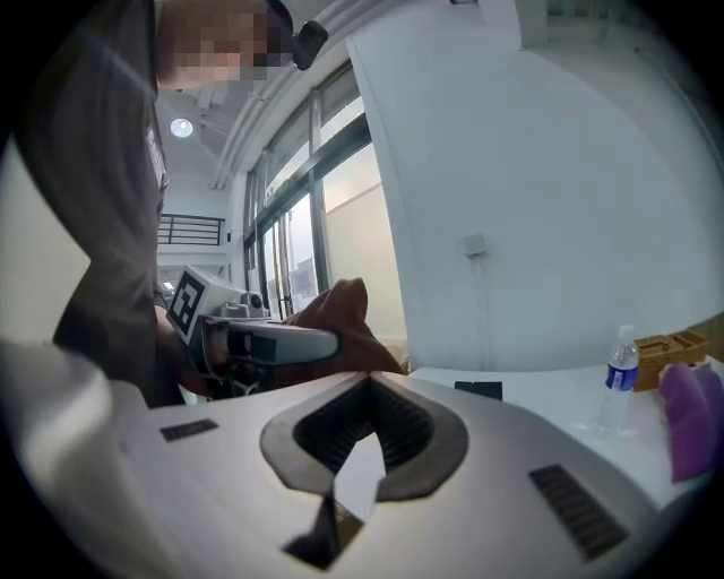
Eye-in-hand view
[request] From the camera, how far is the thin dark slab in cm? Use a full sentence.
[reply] In this image, the depth of the thin dark slab is roughly 32.2 cm.
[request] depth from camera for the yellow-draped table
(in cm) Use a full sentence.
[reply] No yellow-draped table in view, so I can't say.
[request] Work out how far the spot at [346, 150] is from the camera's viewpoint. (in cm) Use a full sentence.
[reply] The spot at [346, 150] is at a depth of 129.2 cm.
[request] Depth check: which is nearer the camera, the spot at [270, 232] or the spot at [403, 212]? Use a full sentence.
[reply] Checking the spot at [270, 232] against the spot at [403, 212], the one with less depth is the spot at [403, 212].
